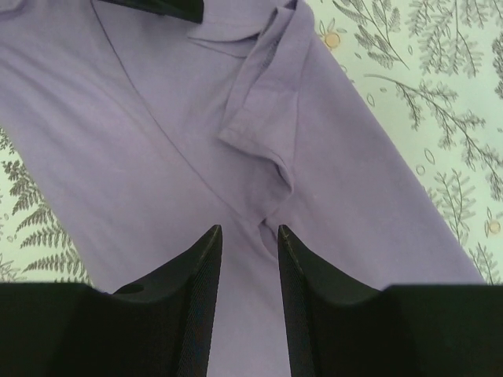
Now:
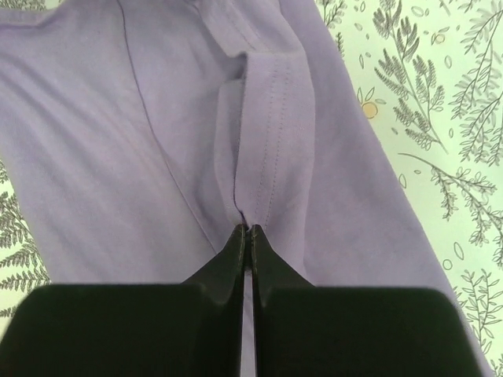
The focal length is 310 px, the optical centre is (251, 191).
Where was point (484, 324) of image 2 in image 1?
[460, 219]
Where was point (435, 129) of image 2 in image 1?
[395, 48]
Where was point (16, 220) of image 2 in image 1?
[29, 184]
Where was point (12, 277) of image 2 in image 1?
[34, 234]
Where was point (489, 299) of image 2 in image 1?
[462, 196]
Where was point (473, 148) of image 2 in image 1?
[432, 61]
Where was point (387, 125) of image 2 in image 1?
[350, 51]
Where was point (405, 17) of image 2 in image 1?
out of view
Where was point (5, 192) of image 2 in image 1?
[17, 161]
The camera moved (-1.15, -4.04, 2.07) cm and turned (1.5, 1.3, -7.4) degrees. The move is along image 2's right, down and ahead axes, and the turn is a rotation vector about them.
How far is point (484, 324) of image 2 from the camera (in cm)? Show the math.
In image 1: (460, 219)
Lens distortion: small
Corrected for the turn = (460, 219) rotated by (-1.5, -1.3, 7.4) degrees = (445, 253)
Disparity in y = 253 − 324 = -71 px
Pixels from centre = 253 − 191 = 62 px
Depth = (focal length × move down − pixels from centre × move ahead) / disparity = (310 × (-4.04) − 62 × 2.07) / (-71) = (-1252.4 − 128.34) / (-71) = -1380.74 / (-71) = 19.4 cm
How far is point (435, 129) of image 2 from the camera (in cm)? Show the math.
In image 1: (395, 48)
Lens distortion: small
Corrected for the turn = (395, 48) rotated by (-1.5, -1.3, 7.4) degrees = (401, 78)
Disparity in y = 78 − 129 = -51 px
Pixels from centre = 78 − 191 = -113 px
Depth = (focal length × move down − pixels from centre × move ahead) / disparity = (310 × (-4.04) − (-113) × 2.07) / (-51) = (-1252.4 − (-233.91)) / (-51) = -1018.49 / (-51) = 20.0 cm
